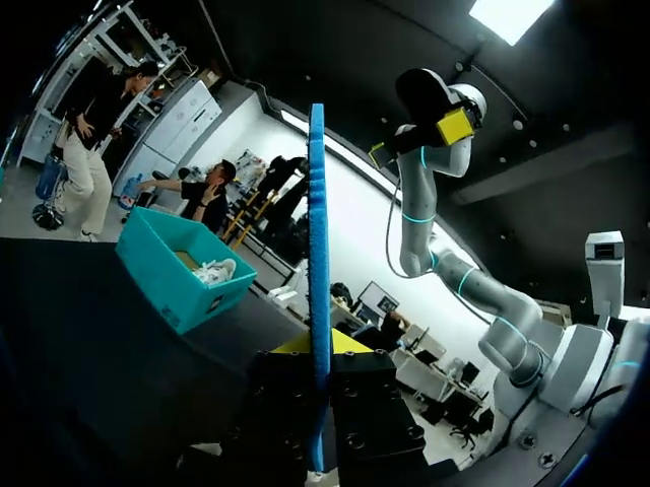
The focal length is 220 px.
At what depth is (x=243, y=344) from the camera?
514mm

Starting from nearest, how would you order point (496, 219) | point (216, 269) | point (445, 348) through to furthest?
point (216, 269)
point (496, 219)
point (445, 348)

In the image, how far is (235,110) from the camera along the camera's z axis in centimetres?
269.0

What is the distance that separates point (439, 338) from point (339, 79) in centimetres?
469.9

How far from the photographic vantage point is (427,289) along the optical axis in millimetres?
3313

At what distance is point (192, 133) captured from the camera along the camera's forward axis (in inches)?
93.23

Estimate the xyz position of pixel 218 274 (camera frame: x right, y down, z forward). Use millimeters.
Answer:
(-295, 73, 553)

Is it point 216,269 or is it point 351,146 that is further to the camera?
point 351,146

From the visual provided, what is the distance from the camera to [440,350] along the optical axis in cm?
311.7

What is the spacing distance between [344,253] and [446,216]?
1.737 m

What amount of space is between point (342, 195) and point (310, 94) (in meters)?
1.873

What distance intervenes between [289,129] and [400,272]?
3127mm

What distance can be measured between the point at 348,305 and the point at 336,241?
38.91 inches

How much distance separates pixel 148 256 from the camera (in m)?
0.356

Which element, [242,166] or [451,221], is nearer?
[451,221]

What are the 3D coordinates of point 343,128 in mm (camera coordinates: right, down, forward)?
(322, -1892, 2985)

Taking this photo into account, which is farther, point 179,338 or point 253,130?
point 253,130

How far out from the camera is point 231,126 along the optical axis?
2911 mm

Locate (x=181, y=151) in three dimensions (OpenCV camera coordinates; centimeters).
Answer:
(-208.6, -142.7, 240.8)

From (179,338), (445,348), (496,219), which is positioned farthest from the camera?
(445,348)

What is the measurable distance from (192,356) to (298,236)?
8.311ft

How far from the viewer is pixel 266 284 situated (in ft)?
10.514

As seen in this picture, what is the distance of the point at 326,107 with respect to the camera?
116.50 inches
